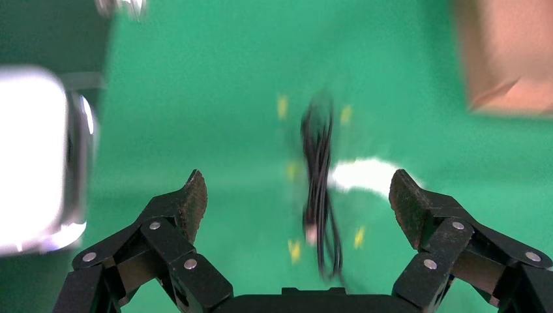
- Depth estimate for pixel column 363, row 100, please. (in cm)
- 33.0 centimetres.
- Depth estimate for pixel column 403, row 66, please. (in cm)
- 34.5 centimetres.
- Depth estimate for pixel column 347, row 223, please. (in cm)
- 29.6 centimetres.
